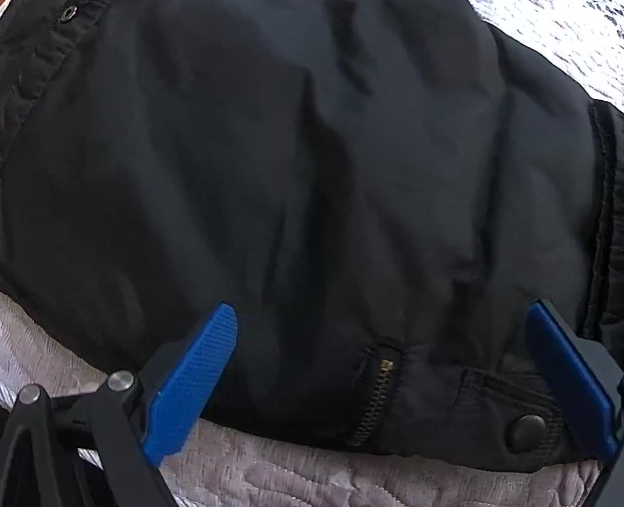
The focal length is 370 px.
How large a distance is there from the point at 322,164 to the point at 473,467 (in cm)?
14.1

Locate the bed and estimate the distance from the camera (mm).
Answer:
[379, 504], 147 mm

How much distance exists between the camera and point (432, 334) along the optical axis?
0.132 m

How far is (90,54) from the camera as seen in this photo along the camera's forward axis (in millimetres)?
150

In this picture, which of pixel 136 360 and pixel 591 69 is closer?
pixel 136 360

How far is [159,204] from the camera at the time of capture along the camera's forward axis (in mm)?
140

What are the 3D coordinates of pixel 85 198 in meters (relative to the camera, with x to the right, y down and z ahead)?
(-0.100, -0.019, 0.139)

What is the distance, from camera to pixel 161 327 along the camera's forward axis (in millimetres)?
132

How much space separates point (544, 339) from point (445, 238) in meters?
0.063

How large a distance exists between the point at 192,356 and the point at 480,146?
0.145 m

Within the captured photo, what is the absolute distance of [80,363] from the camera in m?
0.155

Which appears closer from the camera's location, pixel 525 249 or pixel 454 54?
pixel 525 249

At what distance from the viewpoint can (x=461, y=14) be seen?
16.3 centimetres

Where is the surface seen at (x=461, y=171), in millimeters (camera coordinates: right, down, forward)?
(63, -34, 147)

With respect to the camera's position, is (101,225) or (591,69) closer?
(101,225)

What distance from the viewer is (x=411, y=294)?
0.441 ft

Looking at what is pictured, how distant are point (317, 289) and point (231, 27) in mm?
132

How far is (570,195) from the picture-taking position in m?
0.143
